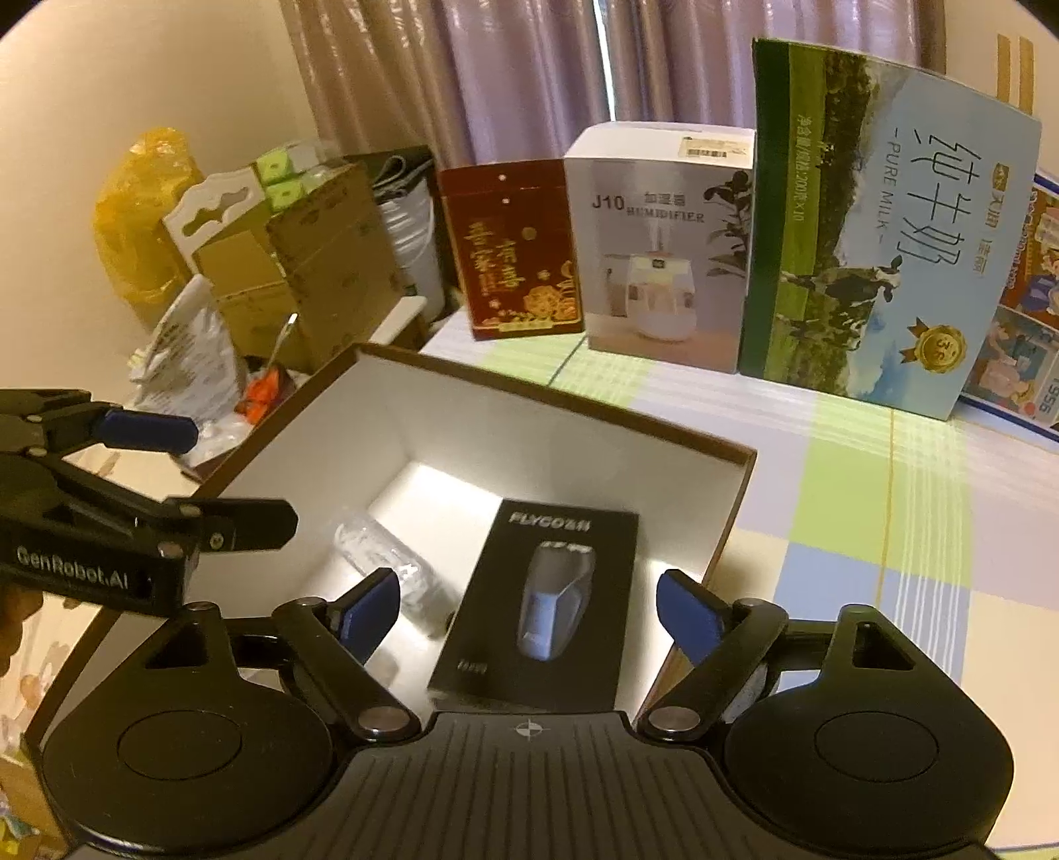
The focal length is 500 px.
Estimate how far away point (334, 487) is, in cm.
31.6
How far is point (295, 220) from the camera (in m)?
0.830
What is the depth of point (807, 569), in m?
0.264
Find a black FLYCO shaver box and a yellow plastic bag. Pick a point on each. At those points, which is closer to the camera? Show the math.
Black FLYCO shaver box: pixel (538, 628), depth ≈ 21.0 cm
Yellow plastic bag: pixel (145, 266), depth ≈ 92.4 cm
Compare the depths: 21.0 < 92.4
Answer: black FLYCO shaver box
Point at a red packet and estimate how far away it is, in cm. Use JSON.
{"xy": [509, 213], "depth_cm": 36.4}
